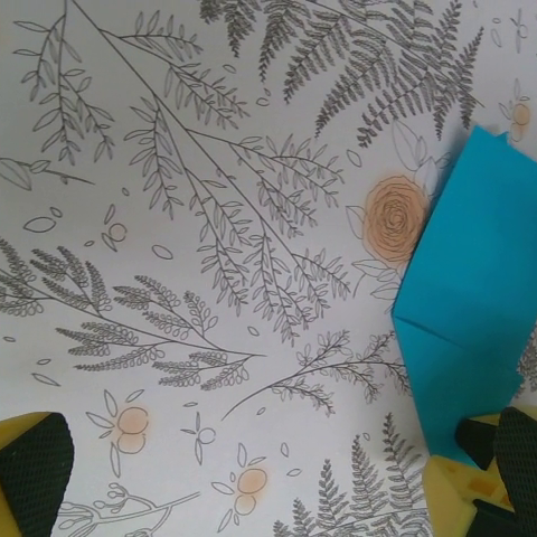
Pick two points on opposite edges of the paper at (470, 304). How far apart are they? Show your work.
Real span ≈ 15.3 cm
Endpoints: (424, 437), (523, 154)
Span in the image = sqrt((523 - 424)^2 + (437 - 154)^2) = 300 px
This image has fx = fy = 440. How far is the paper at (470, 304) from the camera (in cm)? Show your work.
Distance = focal length * real span / span in the image = 440 * 15.3 / 300 = 22.4 cm
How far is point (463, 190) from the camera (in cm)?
20.9
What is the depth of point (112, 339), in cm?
15.1
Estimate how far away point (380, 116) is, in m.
0.19
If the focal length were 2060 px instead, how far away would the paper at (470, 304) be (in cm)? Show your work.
Distance = focal length * real span / span in the image = 2060 * 15.3 / 300 = 105.1 cm
